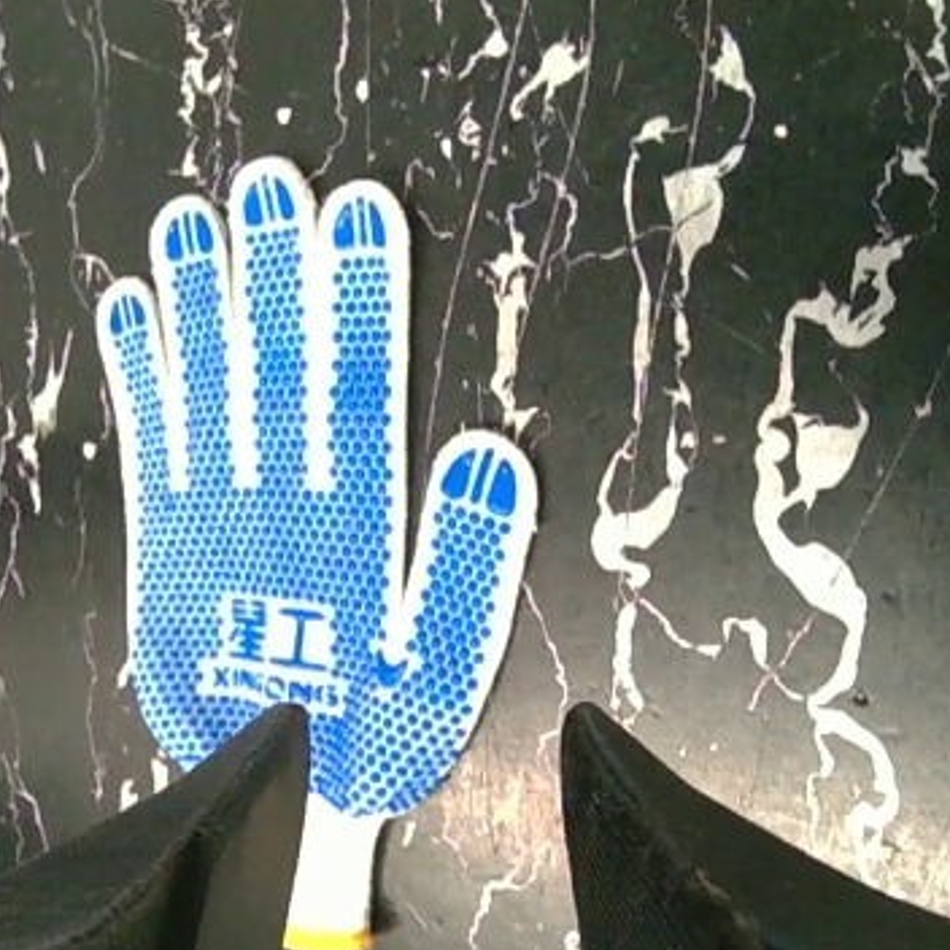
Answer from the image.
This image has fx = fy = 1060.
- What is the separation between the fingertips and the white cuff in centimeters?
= 17.2
